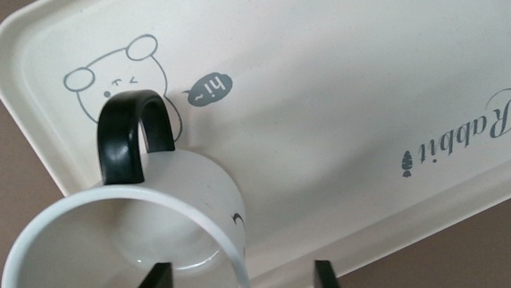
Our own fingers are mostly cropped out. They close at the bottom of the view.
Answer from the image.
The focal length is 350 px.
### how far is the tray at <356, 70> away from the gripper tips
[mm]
131 mm

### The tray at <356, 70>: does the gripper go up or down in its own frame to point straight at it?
Up

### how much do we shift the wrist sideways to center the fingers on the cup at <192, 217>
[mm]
Left by 17 mm

